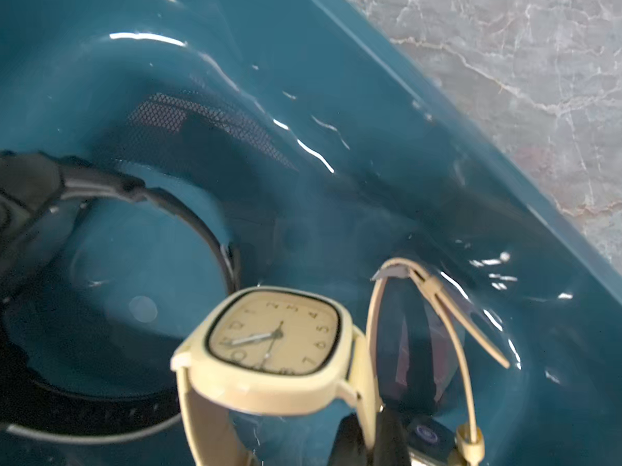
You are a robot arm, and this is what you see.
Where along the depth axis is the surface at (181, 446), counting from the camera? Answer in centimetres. ~13.5 cm
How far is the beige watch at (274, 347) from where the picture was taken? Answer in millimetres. ~76 mm
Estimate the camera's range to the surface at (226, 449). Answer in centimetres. ~9.3 cm
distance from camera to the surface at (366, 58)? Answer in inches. ~3.2 in
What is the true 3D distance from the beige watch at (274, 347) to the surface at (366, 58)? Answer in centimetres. ~6.4 cm
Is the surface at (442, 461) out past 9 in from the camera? No
